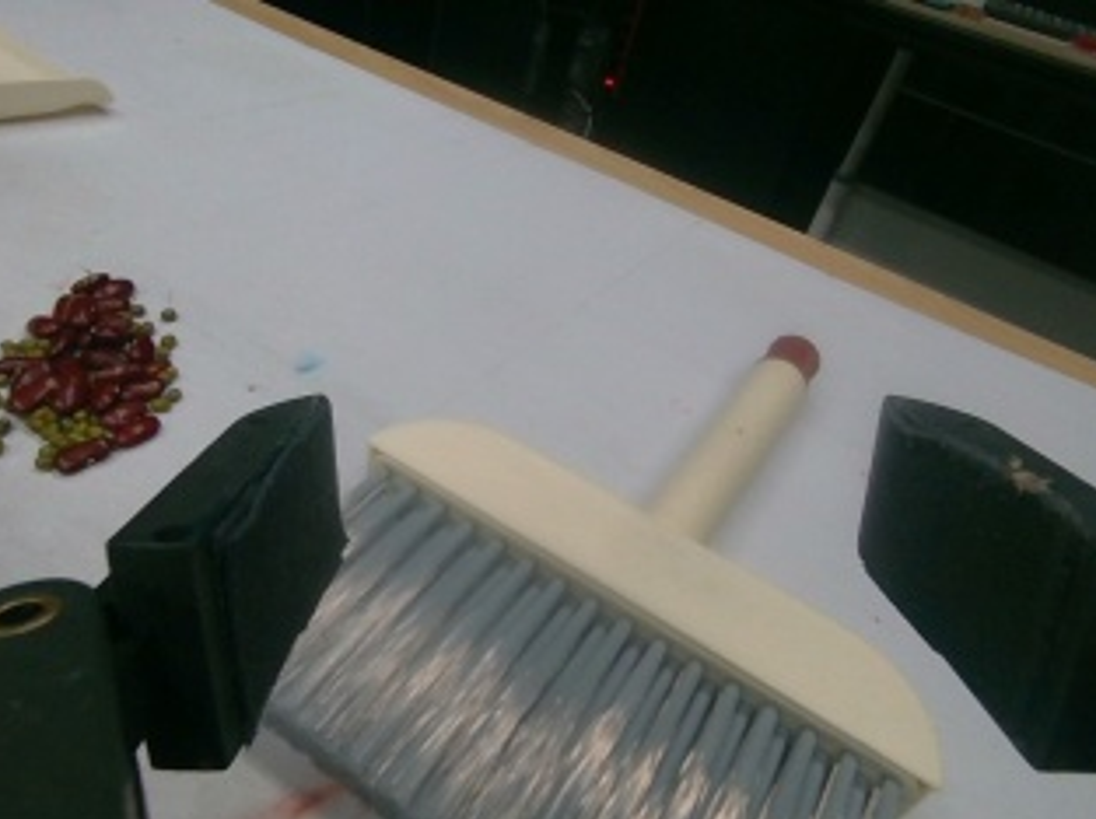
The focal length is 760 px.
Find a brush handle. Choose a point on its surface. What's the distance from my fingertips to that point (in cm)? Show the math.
Where the fingertips would meet: at (601, 464), depth ≈ 11.2 cm
Brush handle: at (716, 470), depth ≈ 25.2 cm
Forward = object depth − fingertip depth = 25.2 − 11.2 = 14.0 cm
Right of the fingertips ≈ 4.9 cm
Down from the fingertips ≈ 1.0 cm
Total distance = √(forward² + right² + down²) = √(14.0² + 4.9² + 1.0²) = 14.9 cm
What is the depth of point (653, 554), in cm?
19.9
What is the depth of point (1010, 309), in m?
1.537
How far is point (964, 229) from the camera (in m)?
1.516
